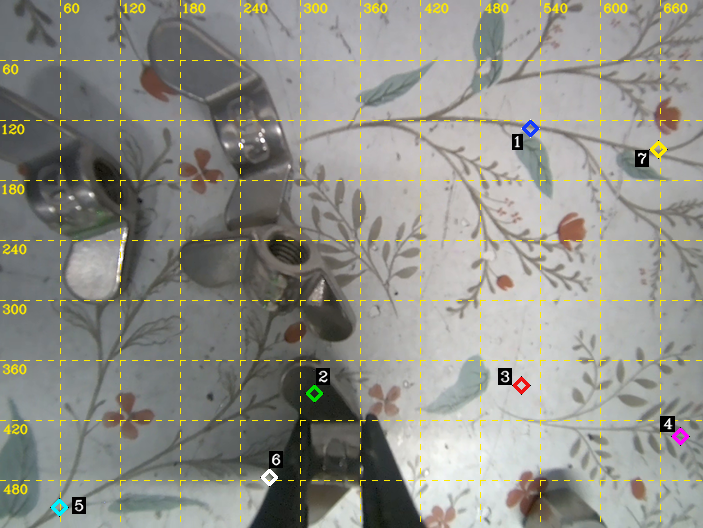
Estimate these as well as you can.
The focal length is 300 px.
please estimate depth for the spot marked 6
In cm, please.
Around 9.9 cm.
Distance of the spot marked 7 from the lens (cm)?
Around 11.5 cm.
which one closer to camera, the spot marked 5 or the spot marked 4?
The spot marked 5.
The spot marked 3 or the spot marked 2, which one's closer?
The spot marked 2.
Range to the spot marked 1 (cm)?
Around 10.6 cm.
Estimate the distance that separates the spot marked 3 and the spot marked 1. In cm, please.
Around 8.6 cm.
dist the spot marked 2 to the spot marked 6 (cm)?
Around 3.7 cm.
